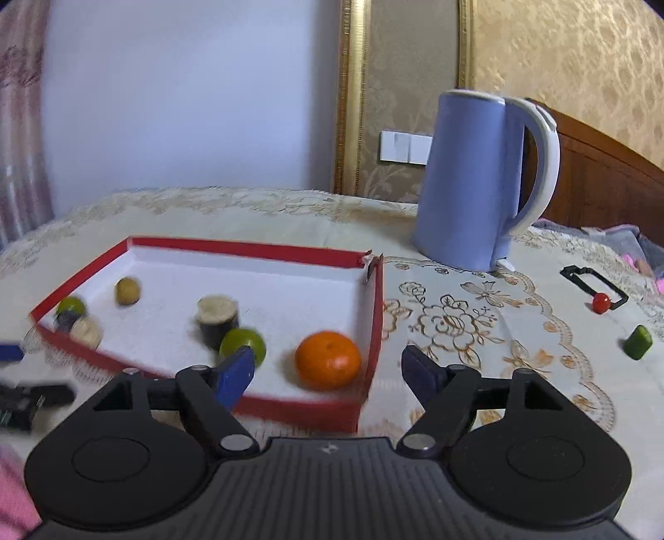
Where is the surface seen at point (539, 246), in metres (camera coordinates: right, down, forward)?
(0.379, -0.057, 0.469)

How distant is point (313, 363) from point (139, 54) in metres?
1.158

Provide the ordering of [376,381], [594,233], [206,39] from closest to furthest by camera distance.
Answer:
1. [376,381]
2. [206,39]
3. [594,233]

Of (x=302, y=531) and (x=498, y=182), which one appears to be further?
(x=498, y=182)

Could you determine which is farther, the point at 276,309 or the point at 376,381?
the point at 276,309

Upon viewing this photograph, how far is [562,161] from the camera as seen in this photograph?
0.773 meters

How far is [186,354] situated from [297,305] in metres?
0.111

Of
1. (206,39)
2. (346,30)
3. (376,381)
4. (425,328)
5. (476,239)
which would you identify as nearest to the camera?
(376,381)

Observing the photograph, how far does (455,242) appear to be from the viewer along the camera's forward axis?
368 millimetres

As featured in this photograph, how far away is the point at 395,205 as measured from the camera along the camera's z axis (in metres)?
0.606

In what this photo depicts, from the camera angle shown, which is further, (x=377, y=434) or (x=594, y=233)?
(x=594, y=233)

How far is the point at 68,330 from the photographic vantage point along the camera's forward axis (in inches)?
7.32

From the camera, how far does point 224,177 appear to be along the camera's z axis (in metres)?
0.932

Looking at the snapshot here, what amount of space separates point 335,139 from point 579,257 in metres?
0.681

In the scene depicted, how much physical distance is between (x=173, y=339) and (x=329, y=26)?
37.46 inches

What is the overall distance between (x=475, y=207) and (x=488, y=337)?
0.167m

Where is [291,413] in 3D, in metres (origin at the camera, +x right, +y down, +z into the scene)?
(-0.022, 0.077, 0.165)

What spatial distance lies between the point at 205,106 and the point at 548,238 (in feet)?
3.312

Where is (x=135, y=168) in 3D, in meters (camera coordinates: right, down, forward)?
(-0.687, -0.387, 0.888)

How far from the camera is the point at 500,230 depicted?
1.125 feet

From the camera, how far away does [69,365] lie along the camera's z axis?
190 mm

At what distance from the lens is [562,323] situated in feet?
0.889

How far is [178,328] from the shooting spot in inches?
9.77
